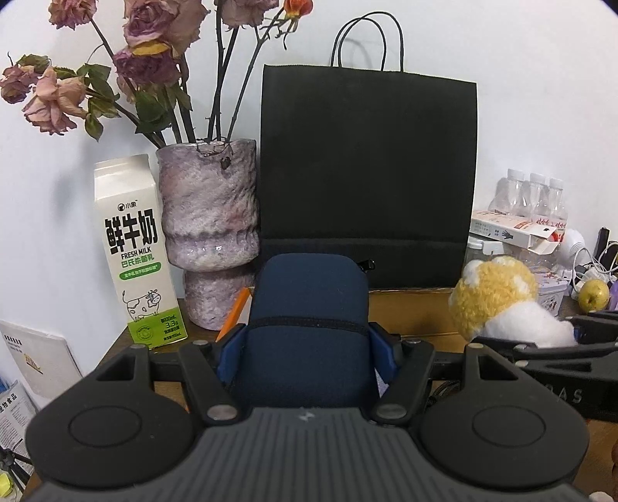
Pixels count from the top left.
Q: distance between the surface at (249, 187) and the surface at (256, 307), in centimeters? Around 20.2 cm.
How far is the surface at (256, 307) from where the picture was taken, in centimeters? Looks like 14.7 cm.
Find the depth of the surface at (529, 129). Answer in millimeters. About 372 mm.
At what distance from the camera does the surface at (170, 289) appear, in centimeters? It's roughly 31.4 cm from the lens.
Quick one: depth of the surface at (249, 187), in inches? Approximately 12.4 in.
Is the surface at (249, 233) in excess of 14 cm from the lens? yes
